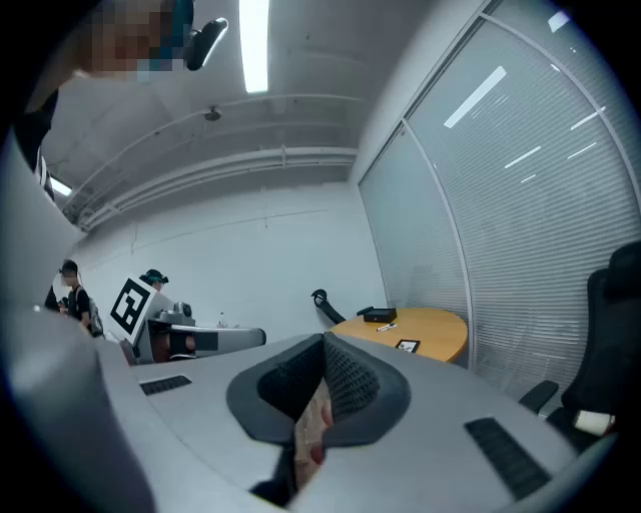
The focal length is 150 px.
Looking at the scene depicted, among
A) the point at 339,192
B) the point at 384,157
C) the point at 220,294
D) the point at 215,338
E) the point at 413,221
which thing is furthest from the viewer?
the point at 339,192

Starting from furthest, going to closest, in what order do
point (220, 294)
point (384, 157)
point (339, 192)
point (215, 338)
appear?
point (339, 192) → point (220, 294) → point (384, 157) → point (215, 338)

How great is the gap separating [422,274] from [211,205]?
318.7 centimetres

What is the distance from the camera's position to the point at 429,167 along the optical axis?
101.5cm

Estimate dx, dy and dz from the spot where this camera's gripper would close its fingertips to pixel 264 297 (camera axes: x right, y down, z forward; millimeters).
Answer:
(-818, 541, 1994)

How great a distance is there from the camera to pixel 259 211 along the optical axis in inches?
89.89

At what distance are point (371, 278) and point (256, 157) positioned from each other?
2.427 m

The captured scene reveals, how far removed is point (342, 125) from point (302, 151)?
95.8 cm

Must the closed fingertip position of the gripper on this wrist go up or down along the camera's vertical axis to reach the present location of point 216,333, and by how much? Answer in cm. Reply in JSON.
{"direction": "down", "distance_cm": 2.6}

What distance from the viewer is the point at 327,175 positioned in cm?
253.4

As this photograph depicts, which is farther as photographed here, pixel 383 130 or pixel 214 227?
pixel 214 227

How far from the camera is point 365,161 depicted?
1.914 metres

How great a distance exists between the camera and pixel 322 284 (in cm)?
222.2

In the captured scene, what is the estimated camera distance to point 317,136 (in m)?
2.341

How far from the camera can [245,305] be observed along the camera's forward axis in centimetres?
204.8

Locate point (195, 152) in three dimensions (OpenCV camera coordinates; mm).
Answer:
(-2293, -1899, 1957)

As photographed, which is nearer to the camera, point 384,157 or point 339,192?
point 384,157

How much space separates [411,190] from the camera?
129.6 centimetres

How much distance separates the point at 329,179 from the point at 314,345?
281.9 cm

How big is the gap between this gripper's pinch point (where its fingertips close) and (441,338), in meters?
1.011

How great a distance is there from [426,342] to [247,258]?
7.536 ft

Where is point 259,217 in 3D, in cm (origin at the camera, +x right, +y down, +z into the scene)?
(-97.5, -61.5, 226.9)

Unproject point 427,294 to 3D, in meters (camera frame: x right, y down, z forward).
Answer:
(1.054, 0.374, 1.305)

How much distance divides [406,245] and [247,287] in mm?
2169

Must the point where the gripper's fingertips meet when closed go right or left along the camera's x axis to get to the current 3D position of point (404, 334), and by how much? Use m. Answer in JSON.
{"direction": "right", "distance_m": 0.574}

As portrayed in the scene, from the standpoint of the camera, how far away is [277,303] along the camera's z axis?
6.925ft

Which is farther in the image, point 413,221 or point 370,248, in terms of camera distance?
point 370,248
